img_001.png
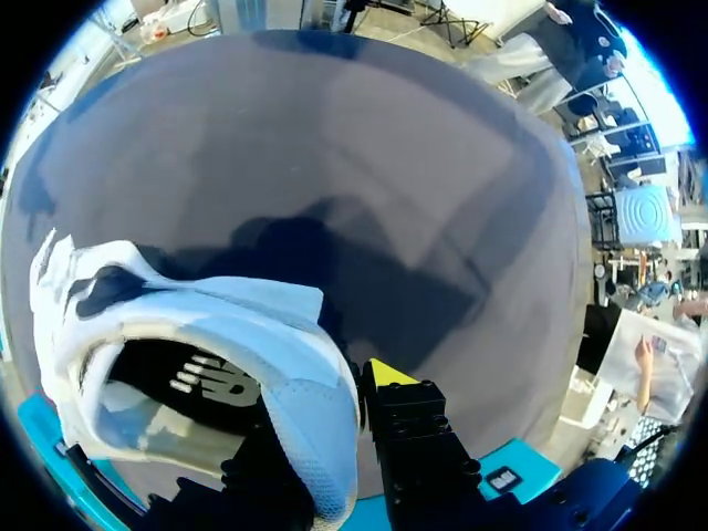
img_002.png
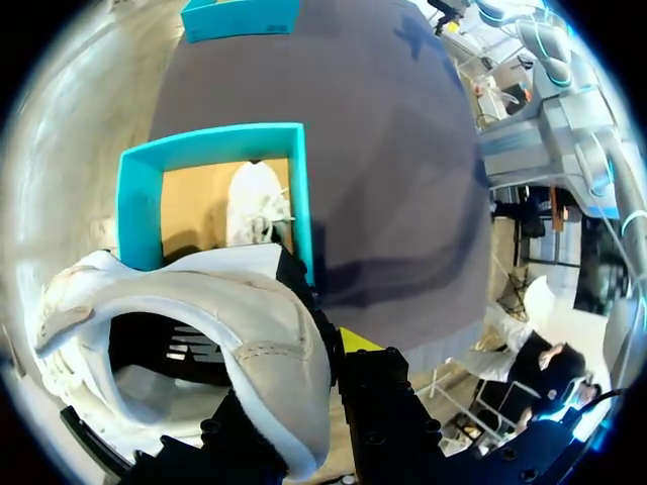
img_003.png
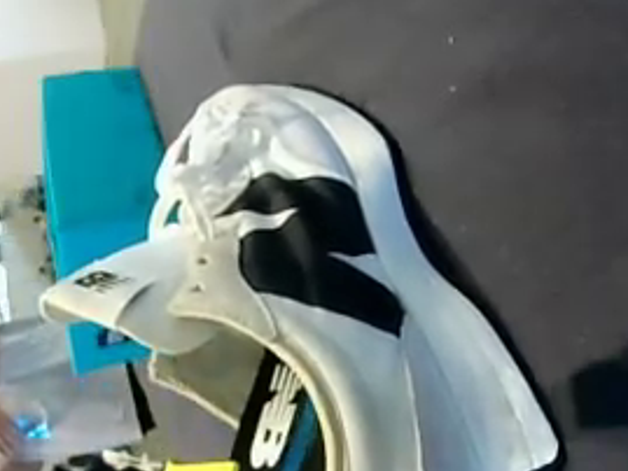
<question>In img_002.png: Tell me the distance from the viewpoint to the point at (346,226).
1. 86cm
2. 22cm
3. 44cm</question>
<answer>3.</answer>
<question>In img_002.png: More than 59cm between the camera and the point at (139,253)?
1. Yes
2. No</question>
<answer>2.</answer>
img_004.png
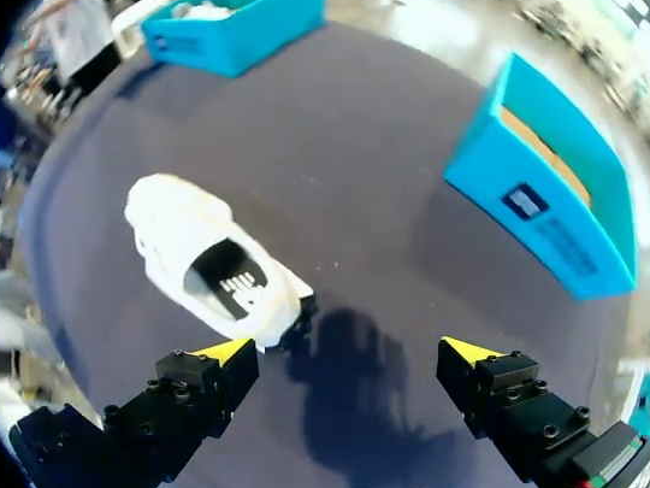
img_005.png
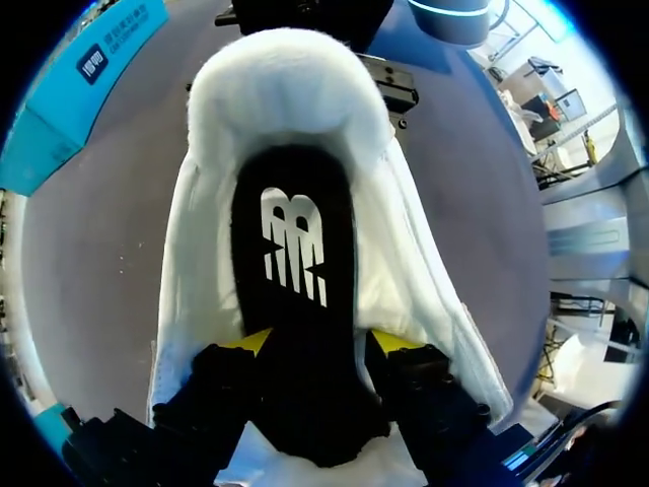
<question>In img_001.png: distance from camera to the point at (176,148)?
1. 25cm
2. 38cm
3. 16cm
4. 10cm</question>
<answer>3.</answer>
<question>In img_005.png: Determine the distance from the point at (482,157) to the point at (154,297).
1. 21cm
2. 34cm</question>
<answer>2.</answer>
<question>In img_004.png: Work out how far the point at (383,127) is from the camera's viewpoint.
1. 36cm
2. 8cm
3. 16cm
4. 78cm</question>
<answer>1.</answer>
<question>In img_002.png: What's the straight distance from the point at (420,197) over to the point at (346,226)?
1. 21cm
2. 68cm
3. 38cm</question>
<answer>1.</answer>
